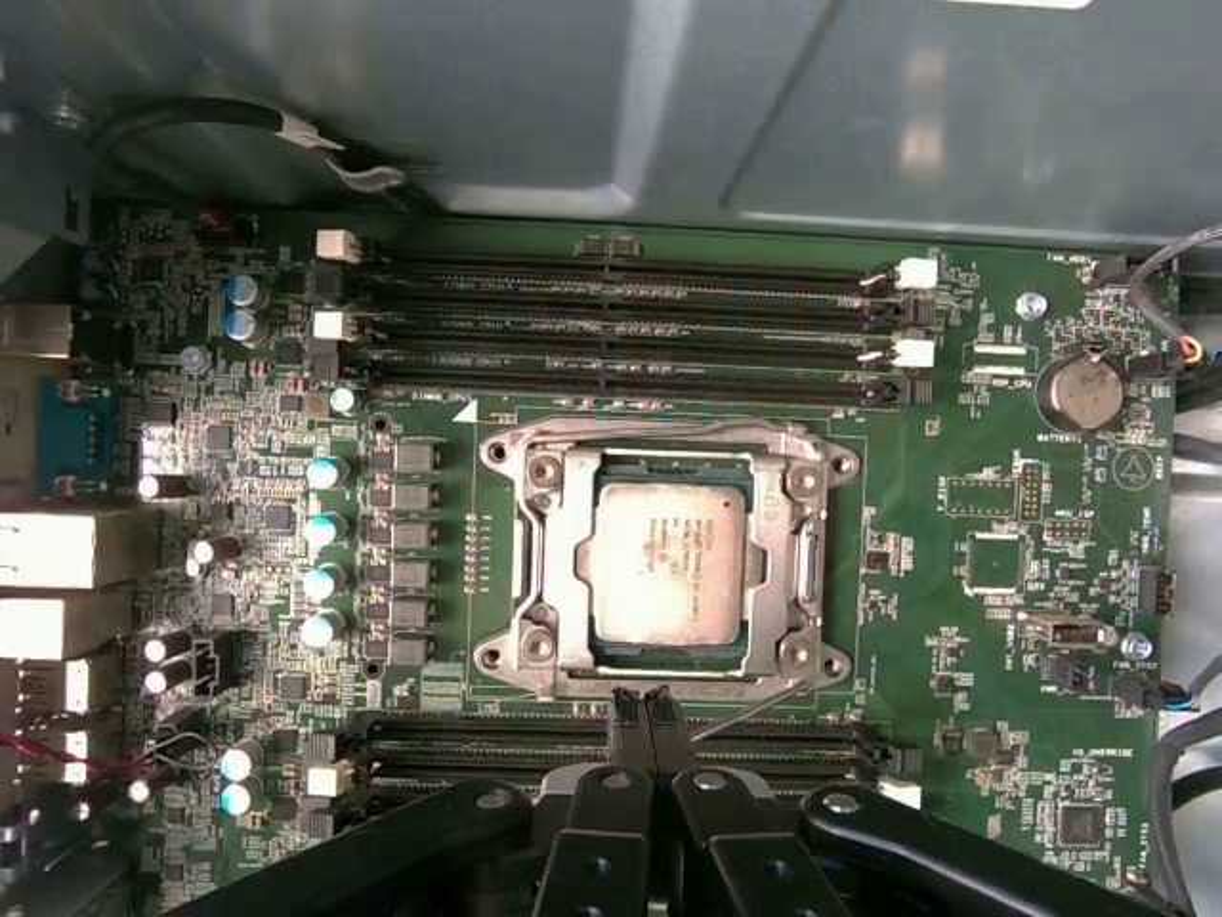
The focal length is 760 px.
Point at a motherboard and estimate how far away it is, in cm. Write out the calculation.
Pixel: (482, 476)
Edges: (161, 557), (1163, 557)
Span in the image = 1163 - 161 = 1002 px
Real span ~ 28.3 cm
Distance = focal length * real span / span in the image = 760 * 28.3 / 1002 = 21.5 cm
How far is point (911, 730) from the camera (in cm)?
21.4
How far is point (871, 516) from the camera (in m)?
0.21
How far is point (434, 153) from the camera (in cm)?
17.9
